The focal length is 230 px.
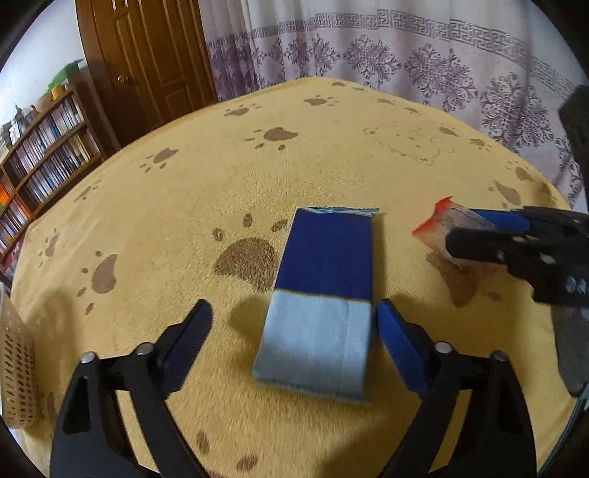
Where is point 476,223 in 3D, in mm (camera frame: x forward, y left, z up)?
(113, -122, 12)

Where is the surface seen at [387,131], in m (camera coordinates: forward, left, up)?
(0.248, -0.122, 0.140)

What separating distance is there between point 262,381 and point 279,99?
0.416 meters

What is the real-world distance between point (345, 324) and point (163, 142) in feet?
1.205

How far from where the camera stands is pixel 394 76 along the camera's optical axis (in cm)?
38.0

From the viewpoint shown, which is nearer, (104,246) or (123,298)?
(123,298)

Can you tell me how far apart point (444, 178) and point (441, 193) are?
28mm

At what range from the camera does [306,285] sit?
0.385ft

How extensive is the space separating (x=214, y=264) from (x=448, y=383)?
14.7cm

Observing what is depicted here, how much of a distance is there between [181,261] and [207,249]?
0.023 metres

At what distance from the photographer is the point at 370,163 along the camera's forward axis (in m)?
0.206

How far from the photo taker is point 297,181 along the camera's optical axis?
19.5 centimetres

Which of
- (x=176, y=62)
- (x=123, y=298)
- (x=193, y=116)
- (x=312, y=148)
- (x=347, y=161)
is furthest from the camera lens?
(x=176, y=62)

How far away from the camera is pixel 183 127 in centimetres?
32.6

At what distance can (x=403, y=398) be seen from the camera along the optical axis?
0.284 ft

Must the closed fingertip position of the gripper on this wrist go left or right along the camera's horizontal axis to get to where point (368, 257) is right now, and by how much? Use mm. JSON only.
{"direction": "right", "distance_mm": 43}

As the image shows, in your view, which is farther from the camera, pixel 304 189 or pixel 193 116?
pixel 193 116

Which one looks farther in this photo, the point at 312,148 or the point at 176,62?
the point at 176,62

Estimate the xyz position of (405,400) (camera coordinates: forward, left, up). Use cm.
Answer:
(8.5, -5.9, -8.3)

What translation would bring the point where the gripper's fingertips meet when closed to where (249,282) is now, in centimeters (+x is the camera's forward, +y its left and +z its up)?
(0.9, 2.7, 0.9)

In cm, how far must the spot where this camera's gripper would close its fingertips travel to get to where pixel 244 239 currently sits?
5.8

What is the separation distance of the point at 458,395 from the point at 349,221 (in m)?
0.116

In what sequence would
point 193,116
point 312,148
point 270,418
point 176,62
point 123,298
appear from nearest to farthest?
point 270,418 → point 123,298 → point 312,148 → point 193,116 → point 176,62

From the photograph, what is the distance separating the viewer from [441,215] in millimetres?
130

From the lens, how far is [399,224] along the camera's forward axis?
156 millimetres

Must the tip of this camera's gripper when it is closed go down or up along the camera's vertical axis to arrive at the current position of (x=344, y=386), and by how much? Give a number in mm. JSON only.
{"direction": "down", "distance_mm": 30}

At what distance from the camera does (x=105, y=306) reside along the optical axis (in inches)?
5.18
